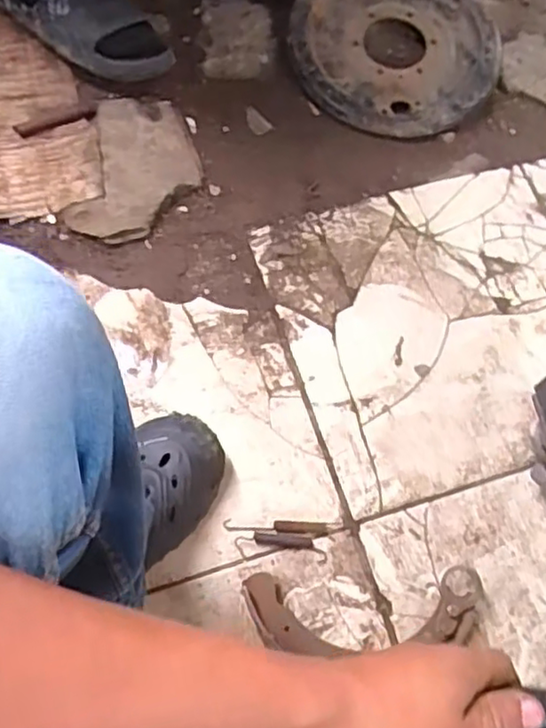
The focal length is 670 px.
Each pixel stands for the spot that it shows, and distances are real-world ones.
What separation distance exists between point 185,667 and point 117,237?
63.9 centimetres

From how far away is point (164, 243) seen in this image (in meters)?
0.842

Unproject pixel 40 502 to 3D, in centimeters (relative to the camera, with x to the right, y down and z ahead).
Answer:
(-9.5, 5.7, 27.4)

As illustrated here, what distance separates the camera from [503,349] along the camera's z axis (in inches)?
31.31

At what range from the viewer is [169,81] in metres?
0.926

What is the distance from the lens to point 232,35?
3.168 feet

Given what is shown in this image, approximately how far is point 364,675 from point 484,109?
2.725 ft

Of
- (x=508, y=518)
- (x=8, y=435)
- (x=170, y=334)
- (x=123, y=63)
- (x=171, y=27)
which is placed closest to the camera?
(x=8, y=435)

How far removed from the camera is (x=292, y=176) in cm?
88.1

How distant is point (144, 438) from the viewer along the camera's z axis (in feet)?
2.198

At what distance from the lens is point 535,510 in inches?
27.80

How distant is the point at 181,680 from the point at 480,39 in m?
0.944

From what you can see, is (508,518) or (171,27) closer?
(508,518)

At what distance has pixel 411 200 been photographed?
879mm

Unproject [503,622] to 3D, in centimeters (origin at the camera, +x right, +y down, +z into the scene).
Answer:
(23.6, 26.5, 66.5)

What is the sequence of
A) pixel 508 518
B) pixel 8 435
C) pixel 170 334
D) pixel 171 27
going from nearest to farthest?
pixel 8 435 < pixel 508 518 < pixel 170 334 < pixel 171 27

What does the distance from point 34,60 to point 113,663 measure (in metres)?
0.858

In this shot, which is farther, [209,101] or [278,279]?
[209,101]

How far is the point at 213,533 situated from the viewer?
2.226 feet

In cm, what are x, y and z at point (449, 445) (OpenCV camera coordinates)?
(19.8, 9.1, 74.1)

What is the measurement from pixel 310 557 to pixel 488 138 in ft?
2.024

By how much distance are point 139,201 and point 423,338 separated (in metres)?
0.386
